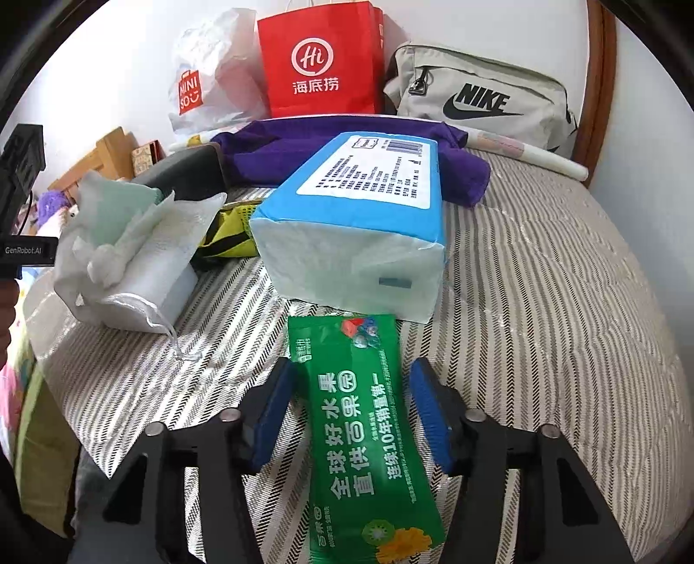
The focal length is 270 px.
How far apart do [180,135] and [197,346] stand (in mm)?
621

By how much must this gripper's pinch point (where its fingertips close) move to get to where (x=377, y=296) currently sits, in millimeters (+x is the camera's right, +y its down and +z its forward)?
(11, -36, 0)

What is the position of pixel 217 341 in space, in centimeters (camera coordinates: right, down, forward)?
(-7.7, 2.6, 13.7)

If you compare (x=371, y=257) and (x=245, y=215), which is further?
(x=245, y=215)

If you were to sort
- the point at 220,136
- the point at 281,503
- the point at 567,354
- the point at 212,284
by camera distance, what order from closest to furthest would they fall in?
the point at 281,503, the point at 567,354, the point at 212,284, the point at 220,136

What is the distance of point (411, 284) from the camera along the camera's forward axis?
118 millimetres

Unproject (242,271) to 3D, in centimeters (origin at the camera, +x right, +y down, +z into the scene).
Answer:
(-7.5, -1.6, 17.2)

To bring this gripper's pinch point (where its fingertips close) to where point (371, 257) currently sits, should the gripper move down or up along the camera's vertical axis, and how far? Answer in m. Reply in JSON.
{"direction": "up", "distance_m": 0.052}

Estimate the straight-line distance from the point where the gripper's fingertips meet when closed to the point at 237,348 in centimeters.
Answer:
6.5

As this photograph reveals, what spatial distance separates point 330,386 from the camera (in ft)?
0.365

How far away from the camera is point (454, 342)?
131mm

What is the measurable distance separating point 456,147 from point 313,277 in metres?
0.244

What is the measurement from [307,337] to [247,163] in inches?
8.85

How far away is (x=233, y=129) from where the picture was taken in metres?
0.420

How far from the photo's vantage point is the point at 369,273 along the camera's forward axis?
0.393ft

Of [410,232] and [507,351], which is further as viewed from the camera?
[507,351]

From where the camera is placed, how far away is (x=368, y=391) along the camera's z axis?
0.110 metres

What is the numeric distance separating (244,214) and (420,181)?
124mm

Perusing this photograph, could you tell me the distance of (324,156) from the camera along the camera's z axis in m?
0.159

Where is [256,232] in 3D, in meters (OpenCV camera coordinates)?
(-0.045, -0.029, 0.117)

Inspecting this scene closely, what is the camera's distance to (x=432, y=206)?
113 mm

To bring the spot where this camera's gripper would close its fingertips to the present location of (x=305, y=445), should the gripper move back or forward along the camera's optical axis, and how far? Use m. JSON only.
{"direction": "back", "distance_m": 0.027}

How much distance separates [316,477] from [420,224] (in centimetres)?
10.9

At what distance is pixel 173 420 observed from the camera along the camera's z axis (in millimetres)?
105

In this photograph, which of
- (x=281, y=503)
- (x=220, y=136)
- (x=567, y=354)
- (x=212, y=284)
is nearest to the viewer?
(x=281, y=503)

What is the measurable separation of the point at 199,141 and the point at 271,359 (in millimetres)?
565
